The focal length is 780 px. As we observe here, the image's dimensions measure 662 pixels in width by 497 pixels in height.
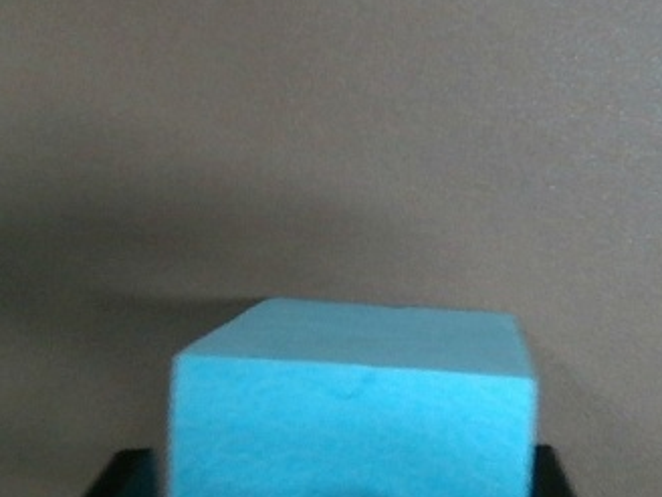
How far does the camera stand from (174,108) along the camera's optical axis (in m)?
0.193

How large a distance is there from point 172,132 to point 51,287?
50mm

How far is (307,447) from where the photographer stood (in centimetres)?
12.7

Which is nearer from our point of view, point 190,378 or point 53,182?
point 190,378

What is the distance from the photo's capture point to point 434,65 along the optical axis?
0.181 m

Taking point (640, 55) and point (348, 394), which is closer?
point (348, 394)

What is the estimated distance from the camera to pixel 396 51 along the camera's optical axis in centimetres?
18.2

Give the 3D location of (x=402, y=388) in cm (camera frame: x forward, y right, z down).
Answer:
(12.4, 1.1, 2.2)

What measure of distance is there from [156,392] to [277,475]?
0.080 metres

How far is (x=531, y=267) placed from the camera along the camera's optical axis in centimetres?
18.1

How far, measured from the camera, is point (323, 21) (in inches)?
7.27

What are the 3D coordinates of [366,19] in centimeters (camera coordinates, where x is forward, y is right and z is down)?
(18.3, 0.8, -5.5)

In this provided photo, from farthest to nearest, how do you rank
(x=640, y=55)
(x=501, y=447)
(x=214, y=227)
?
(x=214, y=227) → (x=640, y=55) → (x=501, y=447)

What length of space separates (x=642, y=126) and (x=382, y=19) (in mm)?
66

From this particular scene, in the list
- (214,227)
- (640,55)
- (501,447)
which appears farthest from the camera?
(214,227)

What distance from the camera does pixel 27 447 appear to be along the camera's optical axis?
0.207 m

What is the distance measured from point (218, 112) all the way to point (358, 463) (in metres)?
0.099

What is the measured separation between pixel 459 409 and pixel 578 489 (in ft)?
0.255

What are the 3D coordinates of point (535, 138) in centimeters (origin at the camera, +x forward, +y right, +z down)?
(17.8, 4.8, -2.6)

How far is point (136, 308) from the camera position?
0.199 m

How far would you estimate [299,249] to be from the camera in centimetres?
19.0

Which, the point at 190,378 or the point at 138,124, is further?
the point at 138,124

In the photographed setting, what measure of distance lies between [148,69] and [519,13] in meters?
0.091
